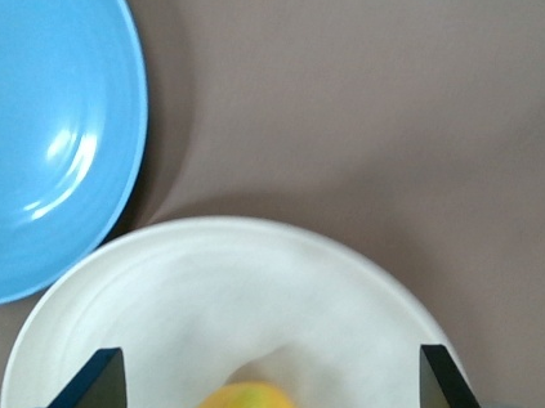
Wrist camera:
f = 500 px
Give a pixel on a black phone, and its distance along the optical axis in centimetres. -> The camera can't see the black phone from here.
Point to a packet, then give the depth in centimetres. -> I can't find the packet in this picture.
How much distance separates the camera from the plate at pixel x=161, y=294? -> 25.5 centimetres.
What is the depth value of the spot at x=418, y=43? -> Somewhere near 21.9 centimetres.
